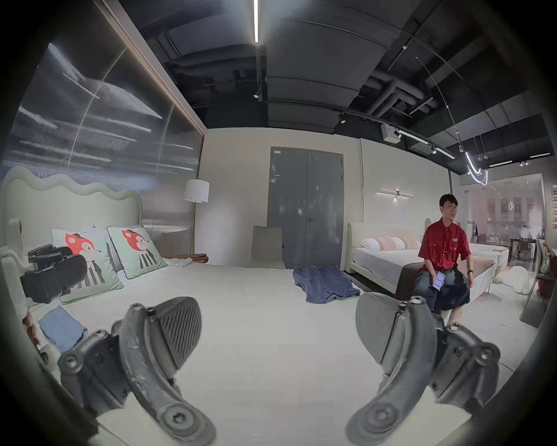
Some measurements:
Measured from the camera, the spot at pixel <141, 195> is 1.40 m away.
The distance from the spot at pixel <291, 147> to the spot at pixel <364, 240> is 2.18 m.
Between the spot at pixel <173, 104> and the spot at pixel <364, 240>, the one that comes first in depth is the spot at pixel <173, 104>.
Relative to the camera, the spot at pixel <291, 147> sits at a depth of 2.93 m.
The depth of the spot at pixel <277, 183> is 2.92 m.
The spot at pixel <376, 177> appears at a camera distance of 2.98 m.
